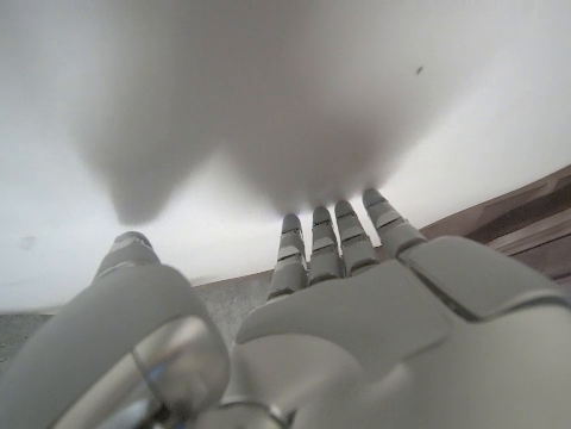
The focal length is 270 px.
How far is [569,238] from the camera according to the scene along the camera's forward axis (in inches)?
13.81

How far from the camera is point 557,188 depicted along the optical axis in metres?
0.38

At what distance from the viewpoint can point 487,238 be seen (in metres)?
0.45

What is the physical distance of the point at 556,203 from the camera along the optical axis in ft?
1.23

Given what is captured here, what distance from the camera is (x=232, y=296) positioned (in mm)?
808

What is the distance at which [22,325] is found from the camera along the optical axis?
59.6cm

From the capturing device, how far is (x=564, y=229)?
1.171 ft
